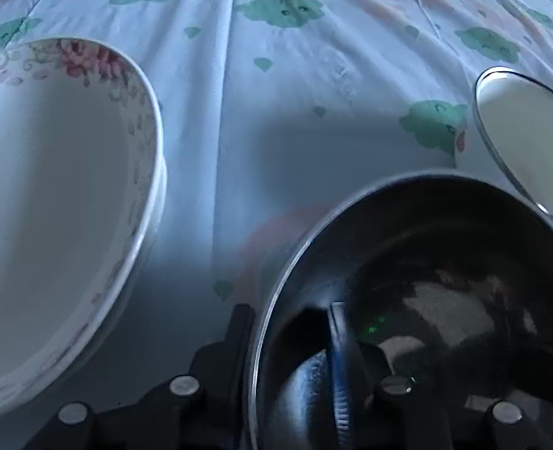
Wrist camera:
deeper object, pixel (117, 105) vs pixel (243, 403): pixel (117, 105)
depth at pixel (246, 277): 15 cm
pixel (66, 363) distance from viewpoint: 8 cm
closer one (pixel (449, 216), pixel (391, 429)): pixel (391, 429)
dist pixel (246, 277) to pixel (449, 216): 8 cm
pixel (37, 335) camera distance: 12 cm
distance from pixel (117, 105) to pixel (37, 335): 10 cm
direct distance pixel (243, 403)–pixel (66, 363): 5 cm
